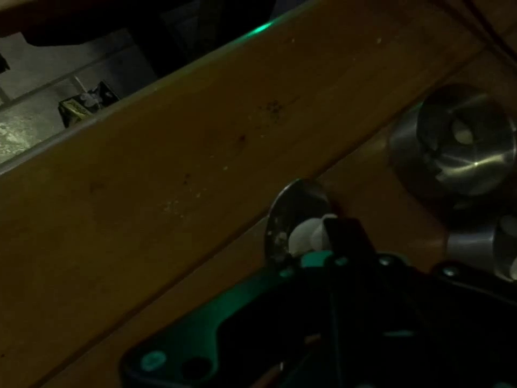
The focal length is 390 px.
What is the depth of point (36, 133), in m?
0.938
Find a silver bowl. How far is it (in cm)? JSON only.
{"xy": [452, 140], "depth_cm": 23.6}
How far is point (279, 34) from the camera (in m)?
0.219
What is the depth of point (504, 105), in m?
0.257
